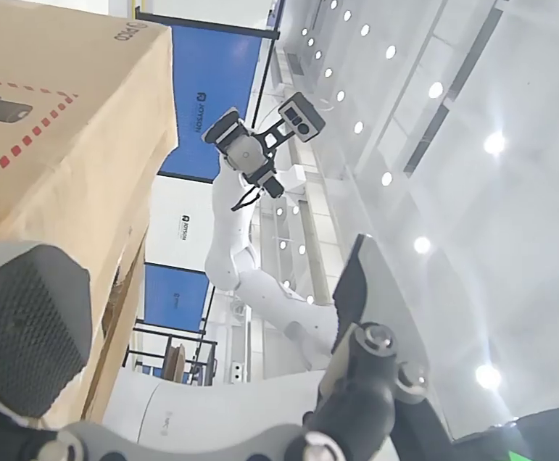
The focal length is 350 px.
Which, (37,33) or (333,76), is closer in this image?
(37,33)

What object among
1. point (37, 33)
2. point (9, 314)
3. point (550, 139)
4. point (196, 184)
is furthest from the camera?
point (550, 139)

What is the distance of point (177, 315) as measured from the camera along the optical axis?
4.392 meters

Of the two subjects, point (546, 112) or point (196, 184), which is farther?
point (546, 112)

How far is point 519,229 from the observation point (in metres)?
4.995

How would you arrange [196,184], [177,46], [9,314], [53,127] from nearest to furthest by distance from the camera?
[9,314]
[53,127]
[177,46]
[196,184]

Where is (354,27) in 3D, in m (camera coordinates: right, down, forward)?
(1.561, -4.209, 7.635)

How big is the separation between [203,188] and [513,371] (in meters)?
4.096

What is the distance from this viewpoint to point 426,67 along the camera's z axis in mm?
6273

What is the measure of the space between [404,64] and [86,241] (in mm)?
7348

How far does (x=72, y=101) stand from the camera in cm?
14.9

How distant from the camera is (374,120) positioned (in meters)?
7.052

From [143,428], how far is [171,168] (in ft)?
10.578

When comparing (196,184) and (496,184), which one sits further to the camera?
(496,184)

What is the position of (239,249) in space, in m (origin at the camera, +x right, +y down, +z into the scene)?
(-0.085, 0.042, 0.757)

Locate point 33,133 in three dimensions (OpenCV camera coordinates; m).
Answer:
(-0.097, -0.039, 0.120)

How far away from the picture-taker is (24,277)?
0.072 m

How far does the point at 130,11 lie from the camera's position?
7.881ft

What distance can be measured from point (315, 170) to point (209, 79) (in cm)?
509.4

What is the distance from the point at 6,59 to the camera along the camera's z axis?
0.161 meters

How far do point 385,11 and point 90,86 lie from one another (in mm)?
8186

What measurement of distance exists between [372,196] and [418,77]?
83.04 inches

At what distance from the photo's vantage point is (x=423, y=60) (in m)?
6.325
